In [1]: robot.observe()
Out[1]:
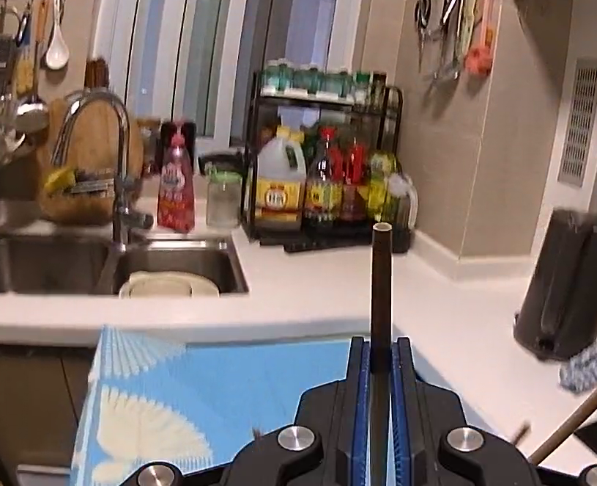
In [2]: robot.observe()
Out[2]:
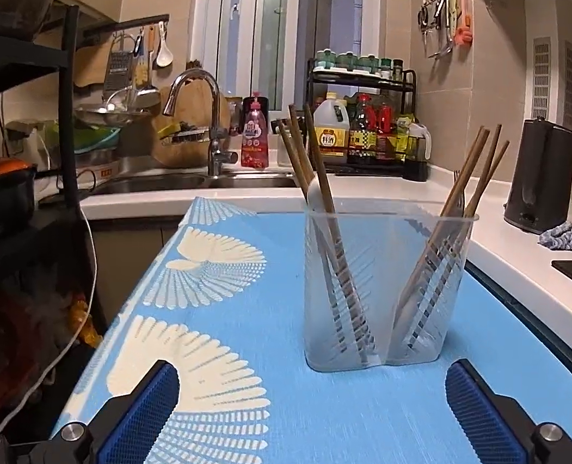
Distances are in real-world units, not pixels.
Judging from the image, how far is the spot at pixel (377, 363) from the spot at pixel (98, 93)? 55.3 inches.
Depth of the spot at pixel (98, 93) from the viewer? 45.0 inches.
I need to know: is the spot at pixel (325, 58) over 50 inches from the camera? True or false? False.
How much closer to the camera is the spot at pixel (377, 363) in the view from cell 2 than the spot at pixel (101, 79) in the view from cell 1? 32.6 inches.
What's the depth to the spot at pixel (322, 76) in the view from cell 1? 43.2 inches.
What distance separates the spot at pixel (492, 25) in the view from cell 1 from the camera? 31.6 inches.
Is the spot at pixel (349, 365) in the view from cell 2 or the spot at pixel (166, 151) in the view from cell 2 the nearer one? The spot at pixel (349, 365) in the view from cell 2.
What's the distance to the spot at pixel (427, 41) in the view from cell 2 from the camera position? 39.6 inches.
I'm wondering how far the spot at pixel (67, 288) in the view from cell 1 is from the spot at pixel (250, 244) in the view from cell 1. 19.6 inches.
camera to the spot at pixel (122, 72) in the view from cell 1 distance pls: 47.2 inches.
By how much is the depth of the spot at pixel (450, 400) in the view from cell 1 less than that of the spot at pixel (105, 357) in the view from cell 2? 7.4 inches.
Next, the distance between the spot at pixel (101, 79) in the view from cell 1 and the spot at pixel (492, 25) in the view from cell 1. 39.9 inches.
